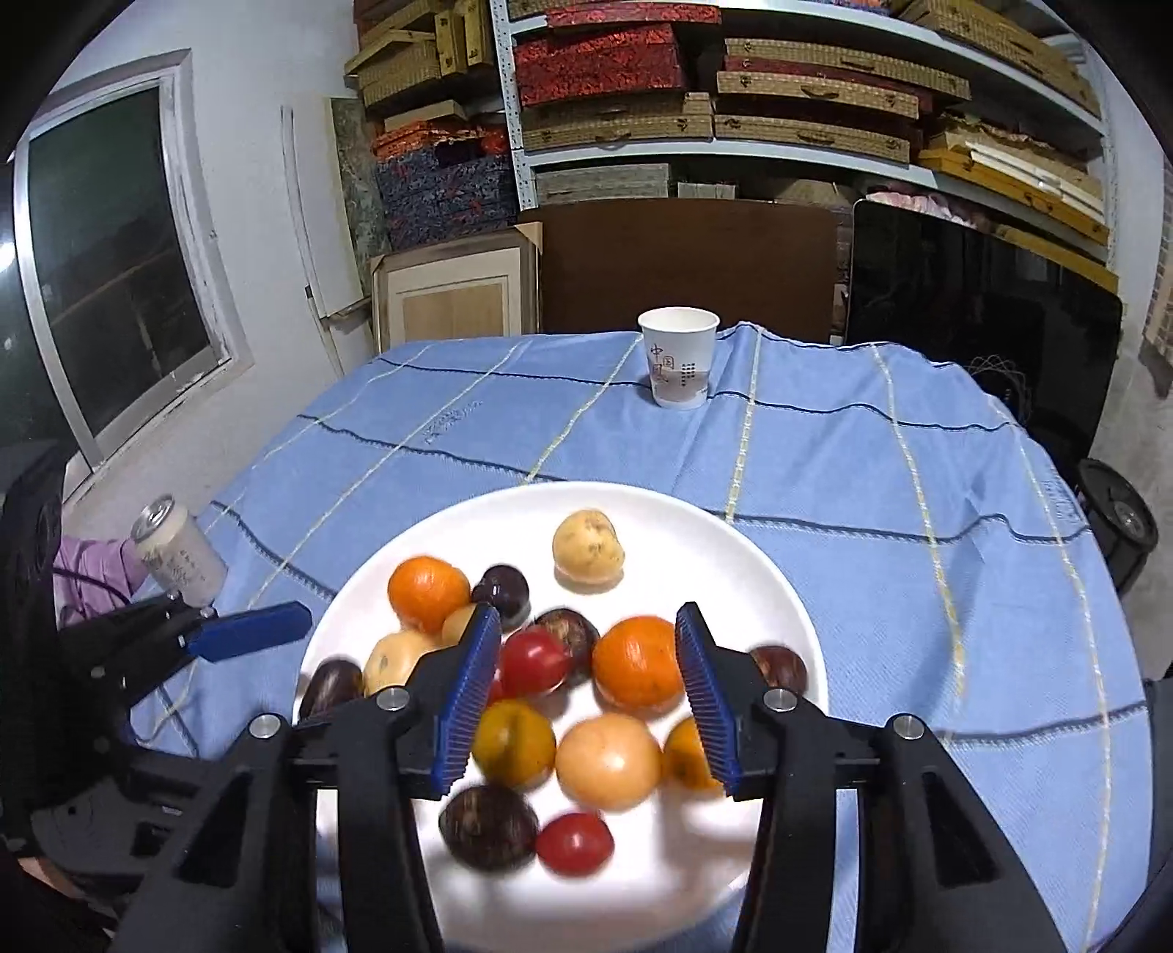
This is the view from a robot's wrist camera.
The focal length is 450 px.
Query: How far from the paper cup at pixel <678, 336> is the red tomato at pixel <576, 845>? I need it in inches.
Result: About 14.2in, straight-line.
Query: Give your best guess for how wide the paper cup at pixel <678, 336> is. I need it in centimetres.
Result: It measures about 6.0cm.
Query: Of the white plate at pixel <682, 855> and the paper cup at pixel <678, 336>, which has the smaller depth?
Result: The white plate, by the look of it.
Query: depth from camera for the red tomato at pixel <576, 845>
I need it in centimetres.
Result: I'd say 12.9cm.
